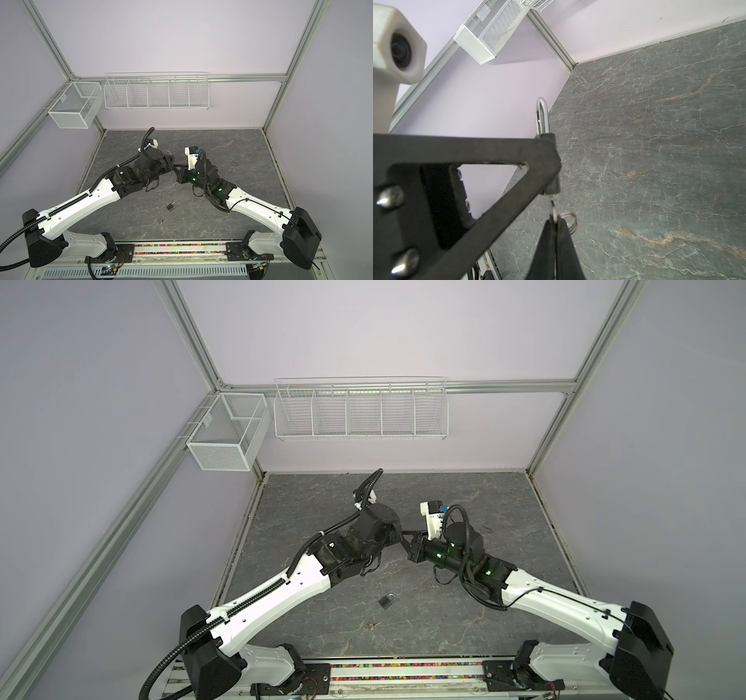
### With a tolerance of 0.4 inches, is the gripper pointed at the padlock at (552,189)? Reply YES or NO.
NO

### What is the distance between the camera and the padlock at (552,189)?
about 3.4 inches

